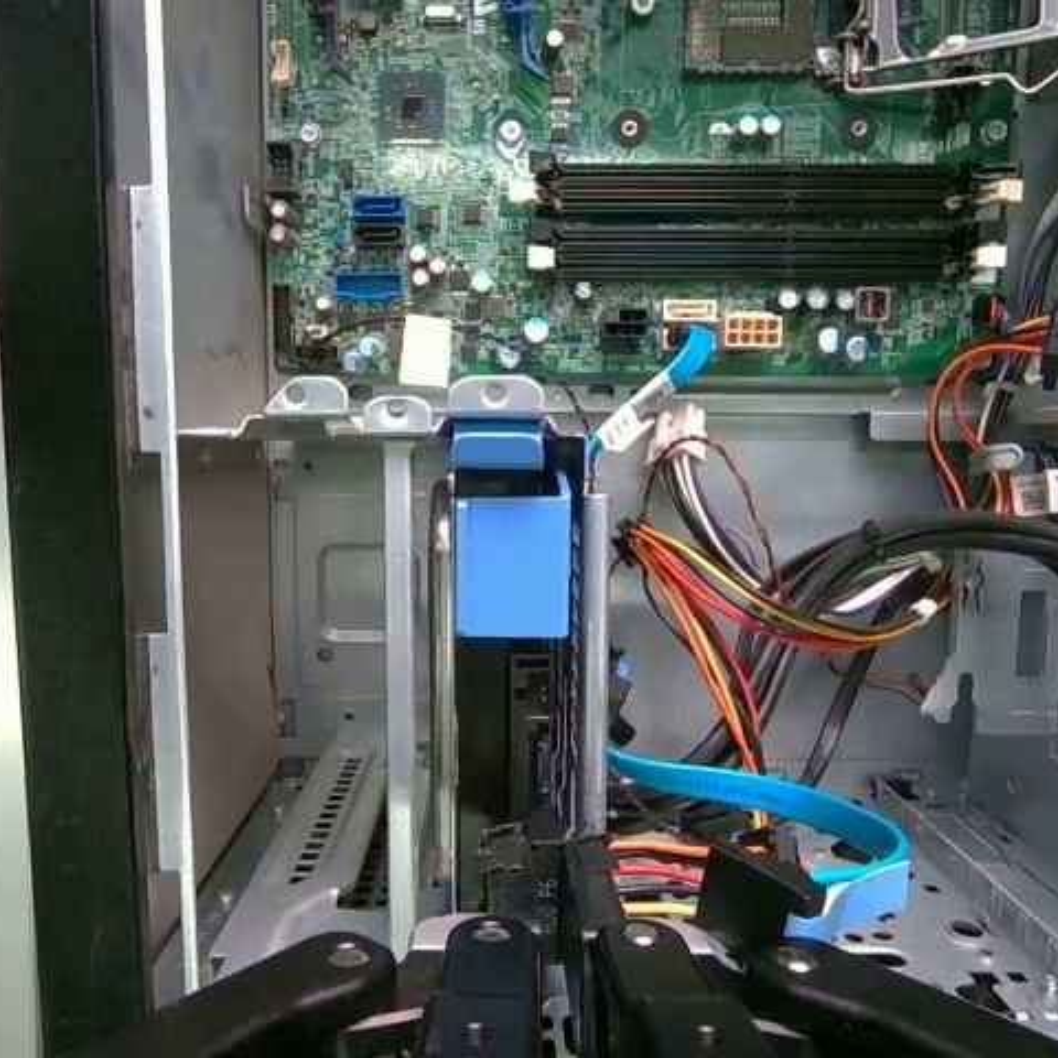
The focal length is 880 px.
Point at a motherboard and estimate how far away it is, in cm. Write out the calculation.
Location: (569, 181)
Endpoints: (267, 192), (1019, 192)
Apparent size = 1019 - 267 = 752 px
Real size: about 23.8 cm
Depth = focal length * real size / apparent size = 880 * 23.8 / 752 = 27.9 cm
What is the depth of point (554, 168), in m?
0.278
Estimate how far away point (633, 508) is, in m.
0.310
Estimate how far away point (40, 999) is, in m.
0.156
